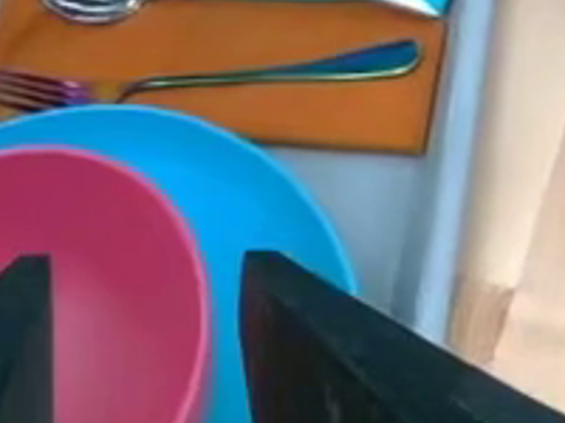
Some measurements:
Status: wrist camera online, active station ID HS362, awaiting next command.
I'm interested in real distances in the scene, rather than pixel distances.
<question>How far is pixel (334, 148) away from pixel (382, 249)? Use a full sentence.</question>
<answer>Pixel (382, 249) lies at a distance from pixel (334, 148) of about 51 millimetres.</answer>
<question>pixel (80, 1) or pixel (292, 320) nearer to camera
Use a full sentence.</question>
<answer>For pixel (80, 1) versus pixel (292, 320), closer to the camera is pixel (292, 320).</answer>
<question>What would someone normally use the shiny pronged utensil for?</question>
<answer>Picking up and eating food</answer>
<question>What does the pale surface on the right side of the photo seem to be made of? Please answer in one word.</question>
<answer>Wood</answer>
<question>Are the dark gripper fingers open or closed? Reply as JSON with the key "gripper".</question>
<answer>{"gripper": "open"}</answer>
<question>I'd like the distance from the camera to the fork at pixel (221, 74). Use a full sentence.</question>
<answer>The fork at pixel (221, 74) is at a depth of 426 millimetres.</answer>
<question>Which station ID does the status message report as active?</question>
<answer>Station HS362</answer>
